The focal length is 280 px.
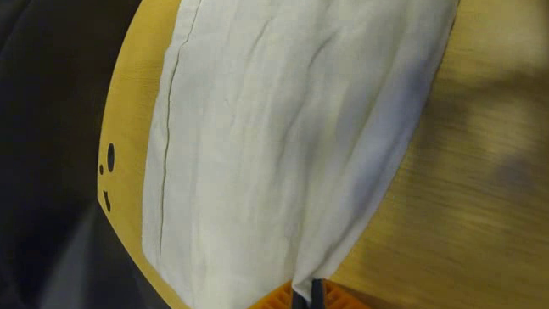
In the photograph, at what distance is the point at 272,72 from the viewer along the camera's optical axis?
6.18 inches

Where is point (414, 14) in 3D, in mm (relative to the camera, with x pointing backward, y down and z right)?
(-101, -78, 64)

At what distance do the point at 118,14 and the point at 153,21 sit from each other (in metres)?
0.182

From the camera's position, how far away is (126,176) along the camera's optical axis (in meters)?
0.364

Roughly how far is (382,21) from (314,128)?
0.072 meters

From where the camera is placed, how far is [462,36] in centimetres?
9.1

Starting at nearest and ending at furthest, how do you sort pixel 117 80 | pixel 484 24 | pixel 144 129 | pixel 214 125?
pixel 484 24, pixel 214 125, pixel 144 129, pixel 117 80

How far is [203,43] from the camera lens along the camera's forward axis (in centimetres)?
22.9

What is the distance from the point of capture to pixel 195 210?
0.211 metres

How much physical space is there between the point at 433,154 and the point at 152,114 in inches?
11.87

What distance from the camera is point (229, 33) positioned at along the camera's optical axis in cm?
19.8

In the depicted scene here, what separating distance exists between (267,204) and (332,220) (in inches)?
1.70

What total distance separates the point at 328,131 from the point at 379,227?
0.194ft

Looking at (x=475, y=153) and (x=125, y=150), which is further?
(x=125, y=150)

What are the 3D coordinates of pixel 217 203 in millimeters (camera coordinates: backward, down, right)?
(-187, 39, -41)

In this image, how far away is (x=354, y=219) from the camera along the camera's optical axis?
0.399ft

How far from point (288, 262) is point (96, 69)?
0.592 m

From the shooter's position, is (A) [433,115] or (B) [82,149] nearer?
(A) [433,115]

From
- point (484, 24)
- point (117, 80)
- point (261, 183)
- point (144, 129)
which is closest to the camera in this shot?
point (484, 24)

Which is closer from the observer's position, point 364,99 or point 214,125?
point 364,99

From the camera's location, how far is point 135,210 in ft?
1.094

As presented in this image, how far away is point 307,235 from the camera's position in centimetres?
13.8

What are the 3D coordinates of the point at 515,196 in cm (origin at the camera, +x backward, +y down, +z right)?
(-7.5, 1.8, 9.4)
